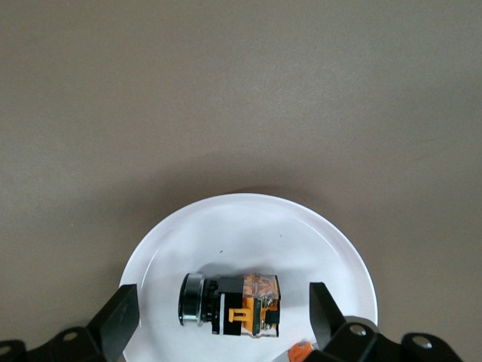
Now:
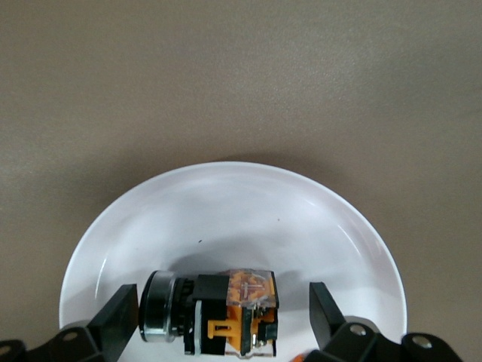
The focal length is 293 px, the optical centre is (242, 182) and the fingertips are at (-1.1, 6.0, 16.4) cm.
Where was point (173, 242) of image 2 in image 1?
[201, 252]
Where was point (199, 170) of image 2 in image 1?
[222, 199]
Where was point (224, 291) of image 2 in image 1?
[240, 288]
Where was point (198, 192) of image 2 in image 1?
[219, 215]
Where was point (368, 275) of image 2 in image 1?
[347, 275]
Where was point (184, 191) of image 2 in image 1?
[209, 214]
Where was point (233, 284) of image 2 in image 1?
[247, 283]
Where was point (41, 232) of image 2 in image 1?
[100, 244]
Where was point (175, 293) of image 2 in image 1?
[204, 290]
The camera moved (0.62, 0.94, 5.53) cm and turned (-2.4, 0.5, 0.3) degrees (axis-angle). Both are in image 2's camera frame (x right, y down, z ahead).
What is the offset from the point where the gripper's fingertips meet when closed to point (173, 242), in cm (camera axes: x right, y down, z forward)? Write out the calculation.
In image 1: (201, 252)
Lens distortion: small
Without the rotation = (201, 252) rotated by (2.4, -0.5, -0.3) degrees = (199, 239)
Shift in x = 199 - 173 = 26 px
Pixels from centre = 199 - 242 = -43 px
Depth = (focal length * move right - pixels from centre * move ahead) / shift = (293 * 0.62 - (-43) * 5.53) / 26 = (181.66 - (-237.79)) / 26 = 419.45 / 26 = 16.1 cm
Right of the camera = (x - centre x) * depth / focal length = (173 - 242) * 16.1 / 293 = -3.8 cm
Down from the camera = (y - centre y) * depth / focal length = (242 - 182) * 16.1 / 293 = 3.3 cm
Offset = (right, down, depth) - fingertips = (-3.8, 3.3, 16.1) - (-1.1, 6.0, 16.4) = (-2.7, -2.7, -0.3) cm
Between the fingers? no
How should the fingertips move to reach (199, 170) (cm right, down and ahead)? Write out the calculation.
In image 1: (222, 199)
Lens distortion: small
Without the rotation = (222, 199) rotated by (2.4, -0.5, -0.3) degrees = (220, 187)
Shift in x = 220 - 199 = 21 px
Pixels from centre = 220 - 242 = -22 px
Depth = (focal length * move right - pixels from centre * move ahead) / shift = (293 * 0.62 - (-22) * 5.53) / 21 = (181.66 - (-121.66)) / 21 = 303.32 / 21 = 14.4 cm
Right of the camera = (x - centre x) * depth / focal length = (199 - 242) * 14.4 / 293 = -2.1 cm
Down from the camera = (y - centre y) * depth / focal length = (170 - 182) * 14.4 / 293 = -0.6 cm
Offset = (right, down, depth) - fingertips = (-2.1, -0.6, 14.4) - (-1.1, 6.0, 16.4) = (-1.0, -6.6, -2.0) cm
Between the fingers? no
